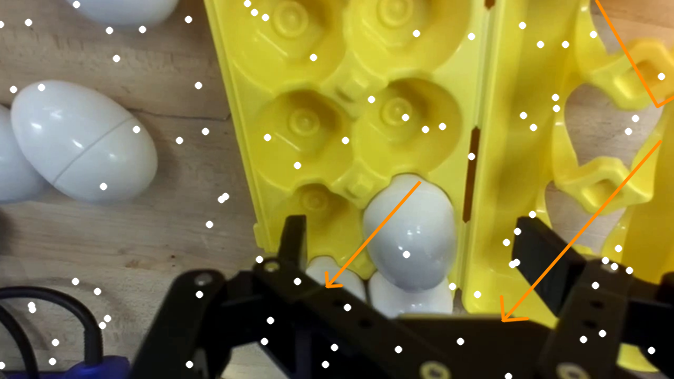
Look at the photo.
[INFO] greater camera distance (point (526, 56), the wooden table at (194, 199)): wooden table at (194, 199)
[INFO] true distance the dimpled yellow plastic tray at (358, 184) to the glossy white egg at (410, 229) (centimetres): 3
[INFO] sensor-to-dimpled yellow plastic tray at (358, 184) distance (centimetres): 18
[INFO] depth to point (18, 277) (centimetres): 25
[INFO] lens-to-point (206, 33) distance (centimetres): 17
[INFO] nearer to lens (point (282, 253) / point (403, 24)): point (282, 253)
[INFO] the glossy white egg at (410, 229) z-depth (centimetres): 17
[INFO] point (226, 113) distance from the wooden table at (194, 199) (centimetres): 6
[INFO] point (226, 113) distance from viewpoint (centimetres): 19
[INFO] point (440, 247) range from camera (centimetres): 17
